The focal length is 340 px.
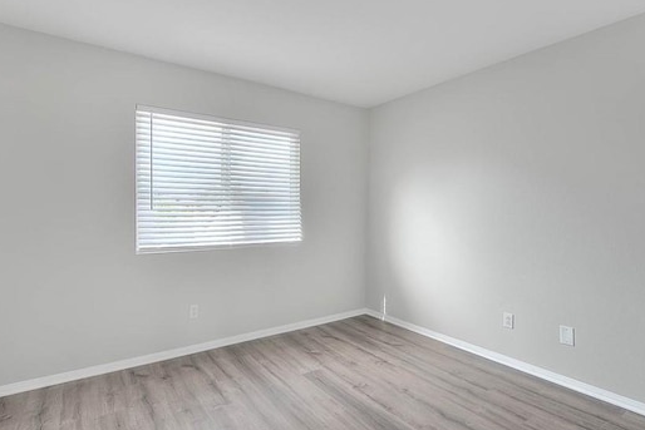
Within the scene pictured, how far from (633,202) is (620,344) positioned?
935mm

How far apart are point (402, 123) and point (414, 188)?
0.76 m

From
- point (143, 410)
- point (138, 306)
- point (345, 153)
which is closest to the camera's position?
point (143, 410)

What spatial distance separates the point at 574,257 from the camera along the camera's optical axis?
98.1 inches

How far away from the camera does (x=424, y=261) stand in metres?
3.54

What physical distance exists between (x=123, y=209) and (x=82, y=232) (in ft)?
1.05

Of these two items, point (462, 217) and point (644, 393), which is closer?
point (644, 393)

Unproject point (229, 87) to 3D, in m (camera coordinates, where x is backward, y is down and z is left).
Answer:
(-3.19, -1.20, 0.88)

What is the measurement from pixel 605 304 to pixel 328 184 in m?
2.61

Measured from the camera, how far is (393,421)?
6.74ft

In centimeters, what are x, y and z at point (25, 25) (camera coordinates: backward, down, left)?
(-228, -128, 201)

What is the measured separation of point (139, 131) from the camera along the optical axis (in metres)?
2.76

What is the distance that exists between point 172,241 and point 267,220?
0.95 metres

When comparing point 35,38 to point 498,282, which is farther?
point 498,282

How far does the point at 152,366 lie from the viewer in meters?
2.71

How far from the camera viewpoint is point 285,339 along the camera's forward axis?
335 centimetres

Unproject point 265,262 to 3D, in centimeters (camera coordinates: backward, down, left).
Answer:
(-343, 49, 58)

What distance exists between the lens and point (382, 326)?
376 centimetres

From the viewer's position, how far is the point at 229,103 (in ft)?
10.5

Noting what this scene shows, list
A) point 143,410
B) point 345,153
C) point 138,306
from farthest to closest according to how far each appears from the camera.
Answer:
point 345,153, point 138,306, point 143,410

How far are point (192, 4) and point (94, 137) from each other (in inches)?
49.6

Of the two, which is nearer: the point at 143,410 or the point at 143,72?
the point at 143,410

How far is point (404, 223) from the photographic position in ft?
12.3
